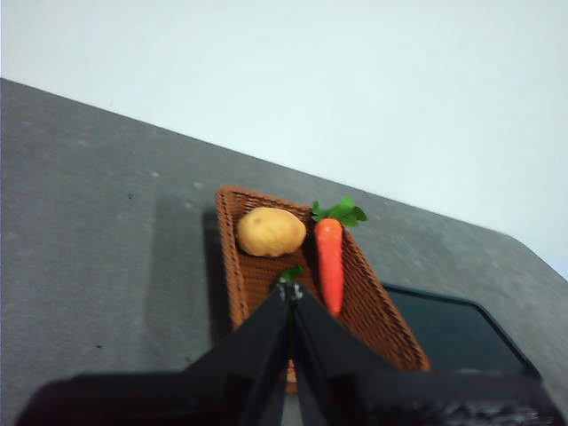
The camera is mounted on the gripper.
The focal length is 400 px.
the basket @ (267, 276) forward offset from fingertips along the gripper's pointing direction ... 12 inches.
left/right shift for the basket @ (267, 276) ... Left 1 inch.
